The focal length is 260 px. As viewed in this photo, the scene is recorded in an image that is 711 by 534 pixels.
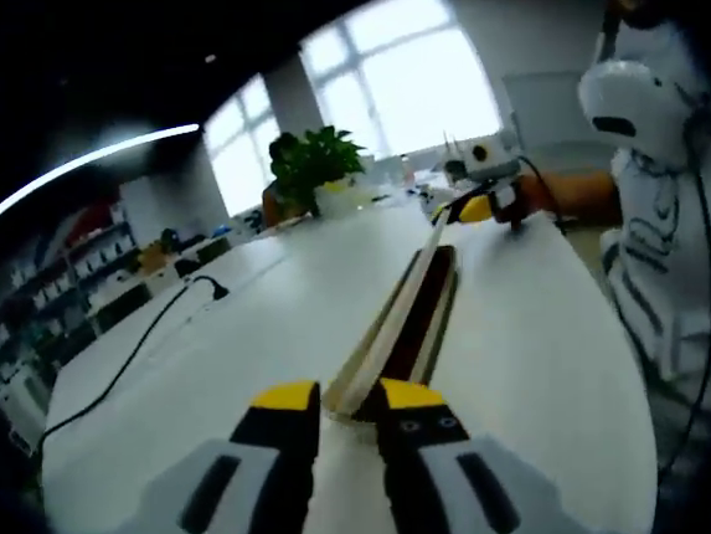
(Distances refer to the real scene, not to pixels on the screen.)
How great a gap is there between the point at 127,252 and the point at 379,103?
4.501 m

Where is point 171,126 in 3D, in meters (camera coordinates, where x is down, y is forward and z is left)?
(-2.236, 2.871, 2.876)

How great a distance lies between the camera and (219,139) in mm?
3313

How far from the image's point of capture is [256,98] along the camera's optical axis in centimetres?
274.6

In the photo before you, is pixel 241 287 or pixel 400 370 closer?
pixel 400 370

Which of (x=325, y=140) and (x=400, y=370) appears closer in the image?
(x=400, y=370)

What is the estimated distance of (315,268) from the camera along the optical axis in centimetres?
46.2

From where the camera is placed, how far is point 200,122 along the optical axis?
10.675 feet

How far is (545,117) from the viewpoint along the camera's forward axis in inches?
54.04

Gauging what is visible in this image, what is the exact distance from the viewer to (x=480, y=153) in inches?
12.44

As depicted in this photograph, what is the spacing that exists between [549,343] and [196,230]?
213.15 inches

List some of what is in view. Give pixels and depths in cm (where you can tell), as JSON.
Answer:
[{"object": "white table", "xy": [256, 333], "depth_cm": 29.9}, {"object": "cutlery case lid", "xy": [382, 333]}]

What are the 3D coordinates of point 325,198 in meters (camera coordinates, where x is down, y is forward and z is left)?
(-0.259, 0.950, 0.111)

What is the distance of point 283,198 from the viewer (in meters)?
0.978

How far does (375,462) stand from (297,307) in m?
0.244

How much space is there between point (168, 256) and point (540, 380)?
3.209 metres

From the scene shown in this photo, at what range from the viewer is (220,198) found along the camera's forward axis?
3820mm

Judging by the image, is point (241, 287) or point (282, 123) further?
point (282, 123)
